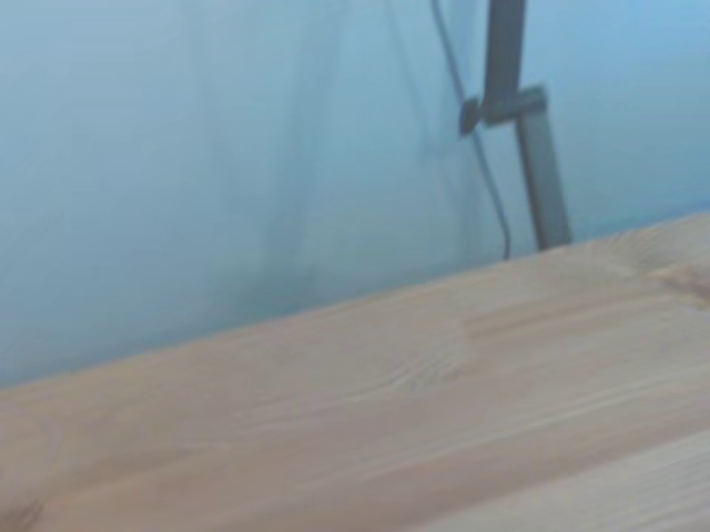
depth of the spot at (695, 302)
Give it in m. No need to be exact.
Approx. 0.50 m

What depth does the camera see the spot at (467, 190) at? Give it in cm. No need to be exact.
Approx. 88 cm

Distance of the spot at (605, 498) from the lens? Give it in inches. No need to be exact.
Approx. 16 in

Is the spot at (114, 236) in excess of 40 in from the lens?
No

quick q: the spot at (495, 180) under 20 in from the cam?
No

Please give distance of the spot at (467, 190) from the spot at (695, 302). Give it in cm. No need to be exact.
Approx. 42 cm

